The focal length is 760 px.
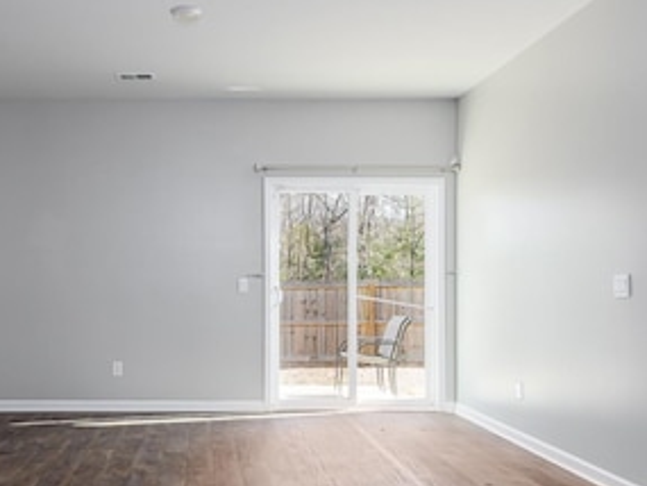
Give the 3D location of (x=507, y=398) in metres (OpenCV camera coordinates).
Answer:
(1.28, 1.11, 5.53)

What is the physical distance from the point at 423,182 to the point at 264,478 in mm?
3372

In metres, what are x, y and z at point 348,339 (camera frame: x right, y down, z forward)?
(0.20, 0.84, 6.59)

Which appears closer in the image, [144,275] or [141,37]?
[141,37]

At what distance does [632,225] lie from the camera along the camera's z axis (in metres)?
4.07

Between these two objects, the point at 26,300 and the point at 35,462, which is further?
the point at 26,300

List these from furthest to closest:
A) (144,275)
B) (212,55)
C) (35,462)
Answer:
(144,275) > (212,55) > (35,462)

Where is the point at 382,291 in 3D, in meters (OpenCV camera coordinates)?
(0.49, 0.43, 6.68)

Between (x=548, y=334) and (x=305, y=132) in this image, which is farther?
(x=305, y=132)

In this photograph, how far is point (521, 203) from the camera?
17.8 feet

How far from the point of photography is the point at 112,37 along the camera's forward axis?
4.71m

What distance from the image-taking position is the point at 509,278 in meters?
5.58

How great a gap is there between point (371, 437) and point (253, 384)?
1.34 metres

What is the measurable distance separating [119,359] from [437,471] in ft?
9.67

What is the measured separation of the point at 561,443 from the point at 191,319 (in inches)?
119

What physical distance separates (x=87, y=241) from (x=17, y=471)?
2.49 meters

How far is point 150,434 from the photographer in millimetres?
5212

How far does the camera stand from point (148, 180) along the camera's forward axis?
6299 mm

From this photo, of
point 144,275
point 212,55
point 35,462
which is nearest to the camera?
point 35,462

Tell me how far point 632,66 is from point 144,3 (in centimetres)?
255

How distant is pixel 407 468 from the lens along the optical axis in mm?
4455

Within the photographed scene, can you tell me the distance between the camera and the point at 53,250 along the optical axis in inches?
241

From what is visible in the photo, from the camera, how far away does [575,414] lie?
14.9 ft
